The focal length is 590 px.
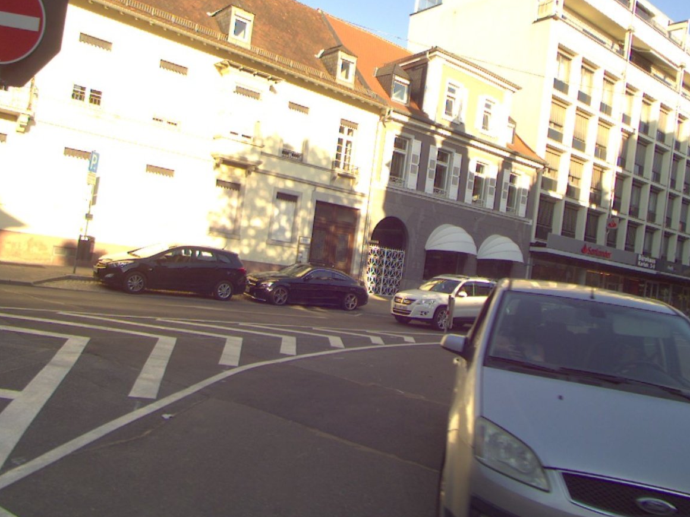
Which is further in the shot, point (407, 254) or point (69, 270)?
point (407, 254)

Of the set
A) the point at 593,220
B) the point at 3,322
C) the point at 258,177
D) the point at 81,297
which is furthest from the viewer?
the point at 593,220

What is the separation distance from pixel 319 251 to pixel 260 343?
1548 centimetres

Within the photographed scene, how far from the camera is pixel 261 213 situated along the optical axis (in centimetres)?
2323

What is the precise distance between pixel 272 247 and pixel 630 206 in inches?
1135

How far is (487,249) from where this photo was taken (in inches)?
1232

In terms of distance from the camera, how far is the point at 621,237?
135ft

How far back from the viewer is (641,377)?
142 inches

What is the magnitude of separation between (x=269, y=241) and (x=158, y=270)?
7756 mm

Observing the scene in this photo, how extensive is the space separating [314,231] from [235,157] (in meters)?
5.19

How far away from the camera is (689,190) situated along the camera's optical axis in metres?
47.8

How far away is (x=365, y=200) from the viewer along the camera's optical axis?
26445 mm

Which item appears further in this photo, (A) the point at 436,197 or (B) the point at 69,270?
(A) the point at 436,197

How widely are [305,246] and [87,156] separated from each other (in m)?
9.18

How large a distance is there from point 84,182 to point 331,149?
1023 centimetres

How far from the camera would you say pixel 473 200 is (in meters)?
31.1

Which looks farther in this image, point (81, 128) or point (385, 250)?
point (385, 250)

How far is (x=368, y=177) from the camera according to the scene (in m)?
26.5

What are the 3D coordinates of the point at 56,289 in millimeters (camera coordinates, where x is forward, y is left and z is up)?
(14475, 7193, -761)

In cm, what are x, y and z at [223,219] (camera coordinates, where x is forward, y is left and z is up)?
(2237, 465, 144)

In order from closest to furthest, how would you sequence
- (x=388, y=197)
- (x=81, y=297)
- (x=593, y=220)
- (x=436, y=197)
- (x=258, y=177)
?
1. (x=81, y=297)
2. (x=258, y=177)
3. (x=388, y=197)
4. (x=436, y=197)
5. (x=593, y=220)

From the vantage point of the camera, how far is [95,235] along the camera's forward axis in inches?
779

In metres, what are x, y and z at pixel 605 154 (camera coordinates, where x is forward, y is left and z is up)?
(39.26, -17.31, 6.67)
